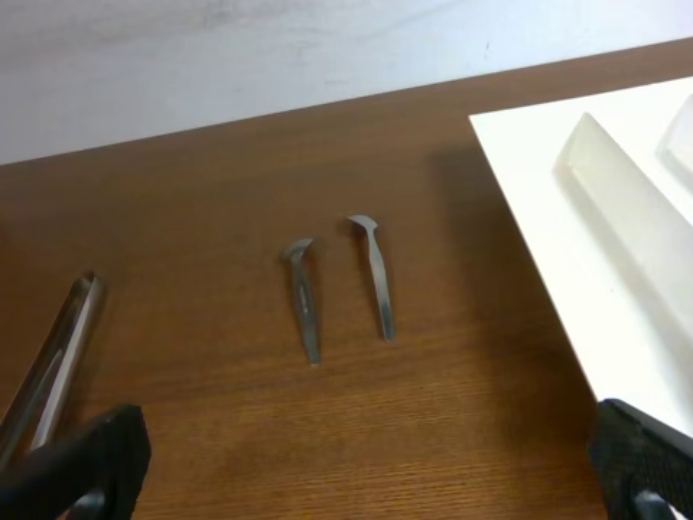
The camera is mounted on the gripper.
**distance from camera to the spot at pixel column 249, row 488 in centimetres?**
About 24.3 cm.

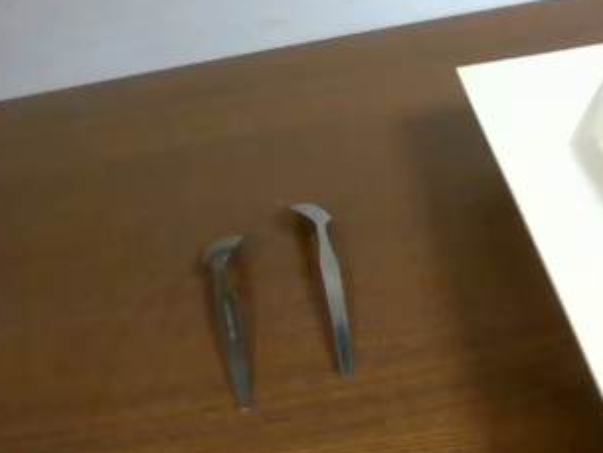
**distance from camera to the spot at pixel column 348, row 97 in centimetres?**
About 50.1 cm.

